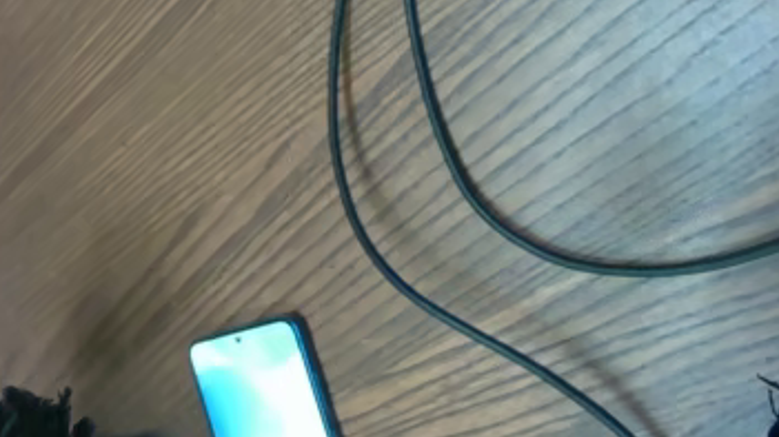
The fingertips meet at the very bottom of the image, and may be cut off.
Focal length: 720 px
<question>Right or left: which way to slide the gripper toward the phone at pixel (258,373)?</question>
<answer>Left.</answer>
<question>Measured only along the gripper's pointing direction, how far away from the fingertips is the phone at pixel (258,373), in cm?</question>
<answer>21.2 cm.</answer>
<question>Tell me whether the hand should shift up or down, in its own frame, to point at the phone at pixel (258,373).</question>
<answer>Down.</answer>
